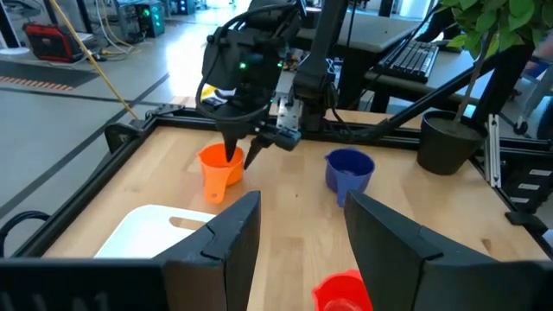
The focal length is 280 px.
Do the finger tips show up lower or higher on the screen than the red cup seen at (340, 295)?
Higher

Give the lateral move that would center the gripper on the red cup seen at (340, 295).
Right: 6.4 cm

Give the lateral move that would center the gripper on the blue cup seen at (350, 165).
Right: 12.3 cm

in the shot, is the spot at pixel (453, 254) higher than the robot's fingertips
No

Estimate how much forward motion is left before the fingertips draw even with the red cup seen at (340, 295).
16.1 cm

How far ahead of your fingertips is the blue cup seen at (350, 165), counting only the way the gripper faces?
39.5 cm

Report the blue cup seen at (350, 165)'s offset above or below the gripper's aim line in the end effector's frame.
Down: 13.8 cm

